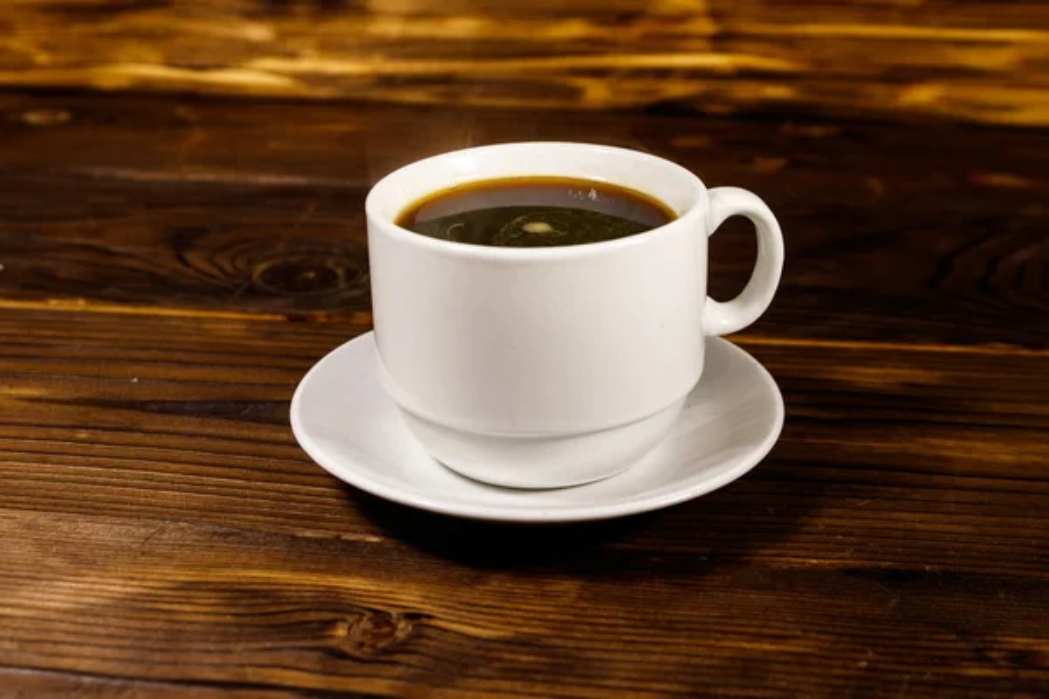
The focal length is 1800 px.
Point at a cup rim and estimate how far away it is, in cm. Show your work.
Position in the image: (532, 254)
Edge pixels: (368, 212), (707, 201)
Size in pixels = √((707 - 368)² + (212 - 201)²) = 339 px
True size ≈ 9.2 cm
Depth = focal length · true size / size in pixels = 1800 · 9.2 / 339 = 48.8 cm
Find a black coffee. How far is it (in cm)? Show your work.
Position in the image: (534, 212)
Edge pixels: (397, 219), (670, 212)
Size in pixels = √((670 - 397)² + (219 - 212)²) = 273 px
True size ≈ 8.1 cm
Depth = focal length · true size / size in pixels = 1800 · 8.1 / 273 = 53.4 cm
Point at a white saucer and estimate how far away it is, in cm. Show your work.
Position in the image: (422, 483)
Edge pixels: (296, 437), (771, 444)
Size in pixels = √((771 - 296)² + (444 - 437)²) = 475 px
True size ≈ 13.7 cm
Depth = focal length · true size / size in pixels = 1800 · 13.7 / 475 = 51.9 cm
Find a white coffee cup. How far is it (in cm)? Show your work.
Position in the image: (555, 318)
Edge pixels: (380, 367), (782, 256)
Size in pixels = √((782 - 380)² + (367 - 256)²) = 417 px
True size ≈ 11.4 cm
Depth = focal length · true size / size in pixels = 1800 · 11.4 / 417 = 49.2 cm
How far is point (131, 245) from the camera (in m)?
0.727
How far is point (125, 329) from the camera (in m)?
0.636
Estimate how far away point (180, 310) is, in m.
0.656
